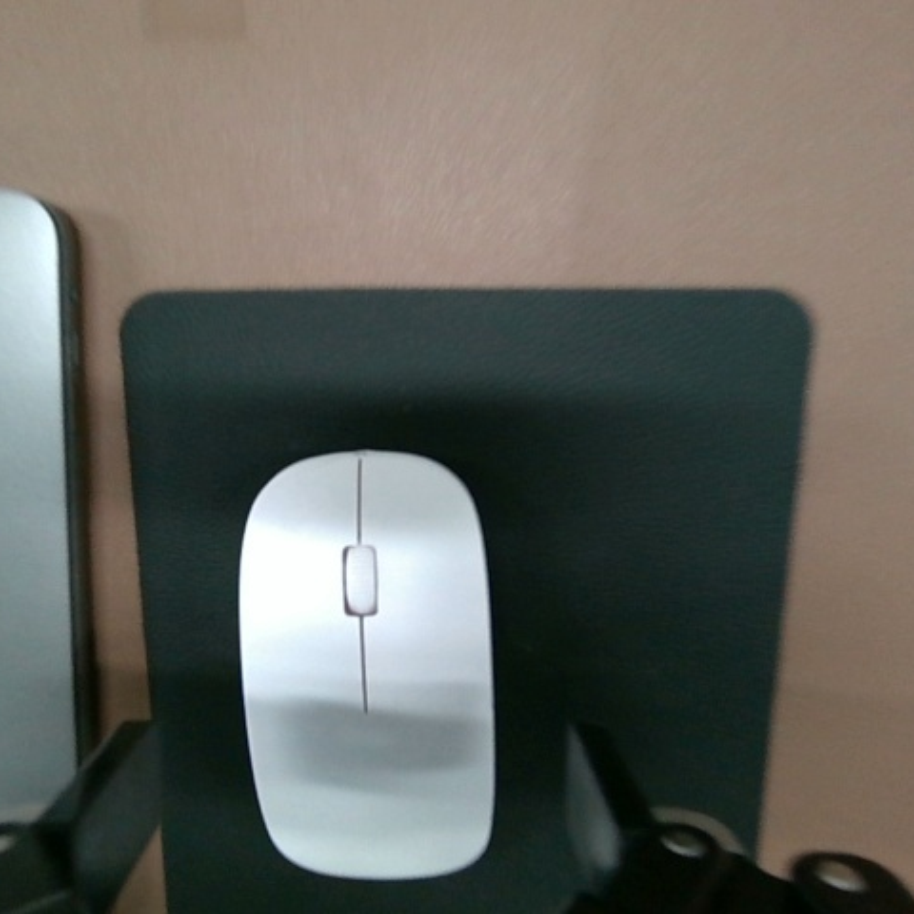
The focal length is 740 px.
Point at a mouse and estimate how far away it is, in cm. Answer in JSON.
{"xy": [364, 581], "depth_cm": 17.3}
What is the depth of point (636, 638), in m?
0.184
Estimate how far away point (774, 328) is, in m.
0.168
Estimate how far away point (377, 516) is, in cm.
17.4
